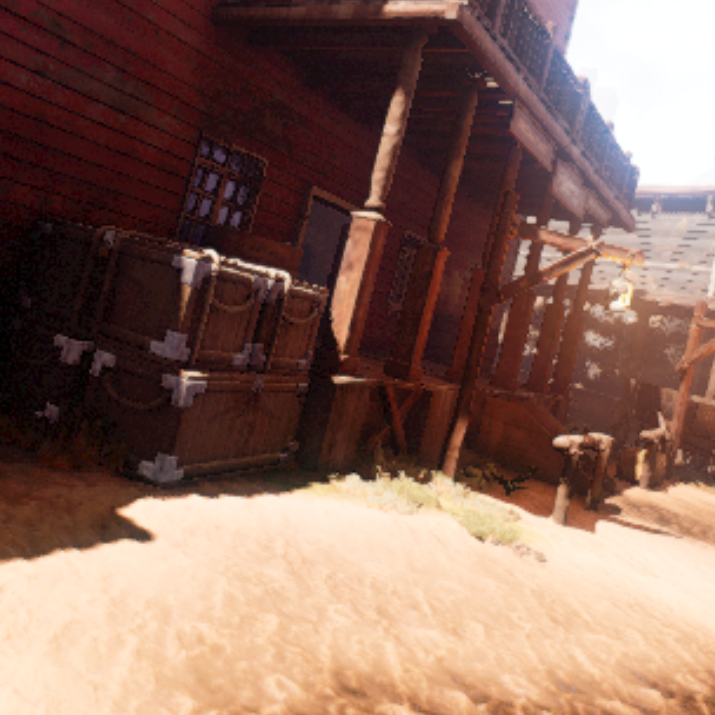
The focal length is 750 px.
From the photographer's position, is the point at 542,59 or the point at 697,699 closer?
the point at 697,699

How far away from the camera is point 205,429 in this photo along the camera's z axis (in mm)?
6157

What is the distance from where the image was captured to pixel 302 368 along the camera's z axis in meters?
7.44

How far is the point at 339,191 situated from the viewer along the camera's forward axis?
12.0 m

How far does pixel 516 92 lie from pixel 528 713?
6831mm

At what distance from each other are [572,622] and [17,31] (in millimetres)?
6748

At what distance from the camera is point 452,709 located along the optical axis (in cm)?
383

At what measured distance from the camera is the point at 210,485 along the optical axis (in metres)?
6.22

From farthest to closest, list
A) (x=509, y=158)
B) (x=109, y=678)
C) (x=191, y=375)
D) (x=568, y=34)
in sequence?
(x=568, y=34), (x=509, y=158), (x=191, y=375), (x=109, y=678)

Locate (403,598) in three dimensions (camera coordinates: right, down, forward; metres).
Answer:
(0.27, 1.47, 5.05)

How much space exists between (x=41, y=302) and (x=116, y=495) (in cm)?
216

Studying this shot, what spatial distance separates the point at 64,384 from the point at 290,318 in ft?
6.77

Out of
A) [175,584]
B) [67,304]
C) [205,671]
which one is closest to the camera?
[205,671]

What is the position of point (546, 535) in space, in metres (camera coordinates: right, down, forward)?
(1.80, 1.65, 7.77)

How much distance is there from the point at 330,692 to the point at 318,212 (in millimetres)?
20307

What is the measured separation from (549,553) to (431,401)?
111 inches

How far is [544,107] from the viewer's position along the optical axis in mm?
9610

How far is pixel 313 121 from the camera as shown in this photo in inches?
427

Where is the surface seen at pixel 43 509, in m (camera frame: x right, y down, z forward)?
(-1.97, 0.91, 4.75)

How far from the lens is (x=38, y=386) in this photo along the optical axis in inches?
255

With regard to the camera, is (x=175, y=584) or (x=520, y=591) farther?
(x=520, y=591)

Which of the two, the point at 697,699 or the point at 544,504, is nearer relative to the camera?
the point at 697,699

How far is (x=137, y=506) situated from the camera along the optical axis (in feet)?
17.3
